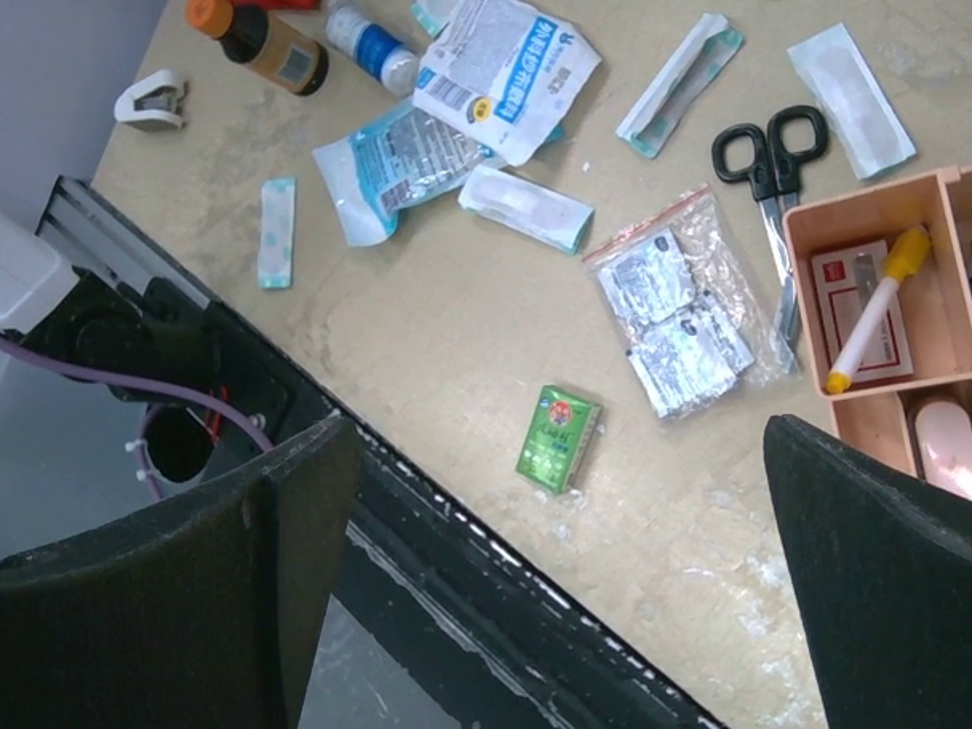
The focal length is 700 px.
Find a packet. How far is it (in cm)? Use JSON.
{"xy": [510, 61], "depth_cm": 44.4}
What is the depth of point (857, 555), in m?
0.103
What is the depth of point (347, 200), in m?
0.497
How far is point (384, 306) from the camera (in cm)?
50.3
